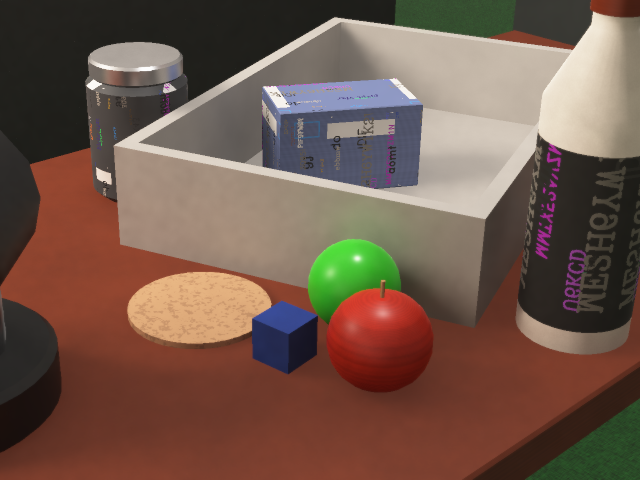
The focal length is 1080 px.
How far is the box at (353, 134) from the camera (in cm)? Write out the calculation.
Real span ~ 12.6 cm
Opposite edges: (262, 134), (420, 134)
Span in the image = 420 - 262 = 158 px
Distance from the camera = focal length * real span / span in the image = 1080 * 12.6 / 158 = 86.1 cm
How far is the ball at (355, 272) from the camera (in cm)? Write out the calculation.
Real span ~ 5.3 cm
Opposite edges: (309, 294), (390, 257)
Span in the image = sqrt((390 - 309)**2 + (294 - 257)**2) = 89 px
Distance from the camera = focal length * real span / span in the image = 1080 * 5.3 / 89 = 64.3 cm
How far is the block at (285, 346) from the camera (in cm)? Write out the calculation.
Real span ~ 4.2 cm
Opposite edges: (285, 302), (285, 372)
Span in the image = 372 - 302 = 70 px
Distance from the camera = focal length * real span / span in the image = 1080 * 4.2 / 70 = 64.8 cm
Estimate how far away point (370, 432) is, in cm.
57.1
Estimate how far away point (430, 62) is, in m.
1.01
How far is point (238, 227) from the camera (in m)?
0.71
